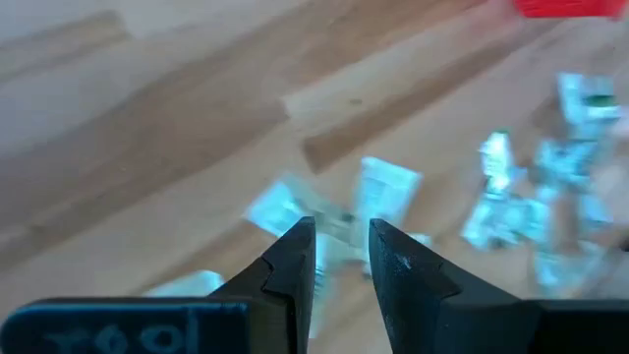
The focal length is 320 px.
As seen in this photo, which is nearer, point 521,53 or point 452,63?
point 452,63

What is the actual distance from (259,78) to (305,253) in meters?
0.10

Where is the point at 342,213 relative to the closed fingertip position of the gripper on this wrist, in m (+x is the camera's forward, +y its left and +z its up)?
(0.075, -0.005, 0.000)

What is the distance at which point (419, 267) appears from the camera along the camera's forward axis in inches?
2.81

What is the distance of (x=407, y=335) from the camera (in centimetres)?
7.4

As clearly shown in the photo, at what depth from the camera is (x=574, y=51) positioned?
28.6 cm

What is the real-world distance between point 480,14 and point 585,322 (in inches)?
9.27

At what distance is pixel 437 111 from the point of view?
210mm

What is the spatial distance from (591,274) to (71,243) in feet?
1.67

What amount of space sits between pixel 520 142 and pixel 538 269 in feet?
0.46

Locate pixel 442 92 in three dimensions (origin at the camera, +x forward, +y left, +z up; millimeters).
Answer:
(209, -83, 58)

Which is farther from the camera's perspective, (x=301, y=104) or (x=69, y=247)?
(x=301, y=104)

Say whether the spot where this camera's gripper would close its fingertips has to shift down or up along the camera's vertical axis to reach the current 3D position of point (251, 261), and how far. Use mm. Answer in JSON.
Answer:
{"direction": "down", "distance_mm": 22}

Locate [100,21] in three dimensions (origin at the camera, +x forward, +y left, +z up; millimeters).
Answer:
(115, 79, 58)

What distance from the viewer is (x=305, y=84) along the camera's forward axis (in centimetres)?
15.9

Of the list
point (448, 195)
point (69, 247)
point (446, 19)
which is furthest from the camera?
point (448, 195)

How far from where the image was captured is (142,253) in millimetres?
135

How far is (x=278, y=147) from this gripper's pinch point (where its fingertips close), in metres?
0.07

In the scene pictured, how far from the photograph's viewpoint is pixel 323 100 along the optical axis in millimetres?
166

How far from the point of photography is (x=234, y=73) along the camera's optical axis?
141 mm

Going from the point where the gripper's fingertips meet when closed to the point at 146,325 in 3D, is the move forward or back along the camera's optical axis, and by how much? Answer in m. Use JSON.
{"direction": "back", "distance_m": 0.074}

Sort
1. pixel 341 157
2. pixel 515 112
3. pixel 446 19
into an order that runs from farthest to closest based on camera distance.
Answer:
pixel 515 112, pixel 446 19, pixel 341 157

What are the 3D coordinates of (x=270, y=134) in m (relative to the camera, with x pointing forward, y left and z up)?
(0.155, 0.022, 0.022)

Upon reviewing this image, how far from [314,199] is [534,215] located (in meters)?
0.22

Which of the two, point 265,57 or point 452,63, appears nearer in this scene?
point 265,57

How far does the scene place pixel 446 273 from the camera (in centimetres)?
6.8

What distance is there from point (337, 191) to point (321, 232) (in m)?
0.03
